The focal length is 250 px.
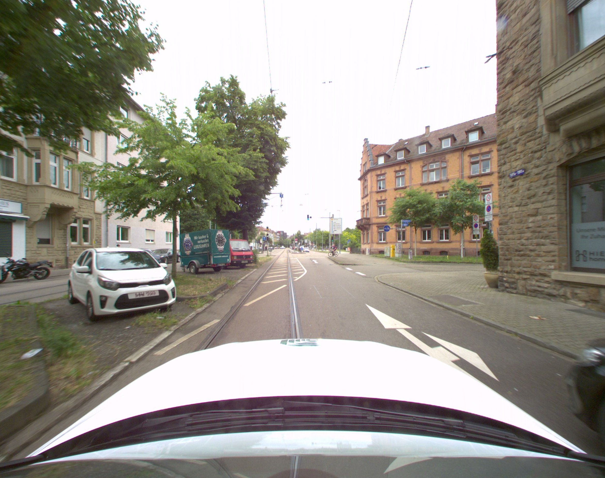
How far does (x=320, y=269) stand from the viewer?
646 inches

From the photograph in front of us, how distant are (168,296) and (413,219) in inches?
874

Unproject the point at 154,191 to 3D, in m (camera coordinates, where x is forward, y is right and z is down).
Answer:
(8.10, -4.89, -1.54)

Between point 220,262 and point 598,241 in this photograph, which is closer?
point 598,241

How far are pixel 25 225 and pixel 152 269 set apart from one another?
15396 mm

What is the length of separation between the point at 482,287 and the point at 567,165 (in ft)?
13.0

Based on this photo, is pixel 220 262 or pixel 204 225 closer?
pixel 220 262

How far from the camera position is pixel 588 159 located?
19.0ft

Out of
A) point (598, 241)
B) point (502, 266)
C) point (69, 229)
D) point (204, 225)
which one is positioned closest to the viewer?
point (598, 241)

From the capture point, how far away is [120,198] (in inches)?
330

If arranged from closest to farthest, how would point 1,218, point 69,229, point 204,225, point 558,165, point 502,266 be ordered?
point 558,165
point 502,266
point 1,218
point 69,229
point 204,225

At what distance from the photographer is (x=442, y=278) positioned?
11.1m

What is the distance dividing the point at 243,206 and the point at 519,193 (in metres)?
14.7

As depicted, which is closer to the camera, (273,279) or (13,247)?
(273,279)

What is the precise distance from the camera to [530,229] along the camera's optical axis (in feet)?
22.3

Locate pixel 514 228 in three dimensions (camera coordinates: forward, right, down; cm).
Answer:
(725, 604, -28)

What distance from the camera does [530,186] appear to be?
6.79 meters

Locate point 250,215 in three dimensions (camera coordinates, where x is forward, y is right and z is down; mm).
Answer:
(18533, -3905, -1706)

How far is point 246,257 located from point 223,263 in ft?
8.82

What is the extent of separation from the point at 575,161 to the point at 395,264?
14471mm

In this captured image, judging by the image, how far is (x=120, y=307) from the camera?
15.8 feet

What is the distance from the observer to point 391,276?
12463 mm

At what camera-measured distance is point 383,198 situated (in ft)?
117
